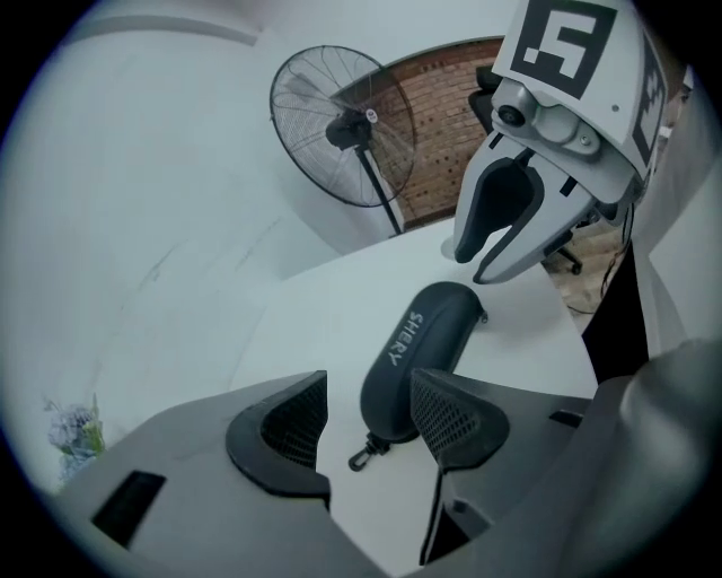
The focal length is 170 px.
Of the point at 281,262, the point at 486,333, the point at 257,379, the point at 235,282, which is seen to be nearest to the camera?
the point at 486,333

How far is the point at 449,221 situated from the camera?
0.297 m

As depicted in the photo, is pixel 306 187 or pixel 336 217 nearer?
pixel 306 187

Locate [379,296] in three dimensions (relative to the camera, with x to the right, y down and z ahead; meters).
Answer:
(0.022, 0.014, 0.269)

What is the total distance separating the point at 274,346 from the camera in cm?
32.1

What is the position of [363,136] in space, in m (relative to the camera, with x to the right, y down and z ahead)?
(-0.007, -0.672, 0.611)

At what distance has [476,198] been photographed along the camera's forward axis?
0.111m

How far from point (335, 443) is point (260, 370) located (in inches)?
8.91

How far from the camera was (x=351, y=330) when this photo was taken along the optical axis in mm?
253

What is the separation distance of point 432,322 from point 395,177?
5.019 ft

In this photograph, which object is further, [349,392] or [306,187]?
[306,187]

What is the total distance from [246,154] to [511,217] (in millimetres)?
787

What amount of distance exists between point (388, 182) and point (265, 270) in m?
1.328

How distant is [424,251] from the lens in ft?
0.920

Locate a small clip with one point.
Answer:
(364, 456)

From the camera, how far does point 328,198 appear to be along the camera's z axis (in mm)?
881

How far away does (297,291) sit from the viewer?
41.7 cm

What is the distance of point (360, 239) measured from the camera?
1087mm
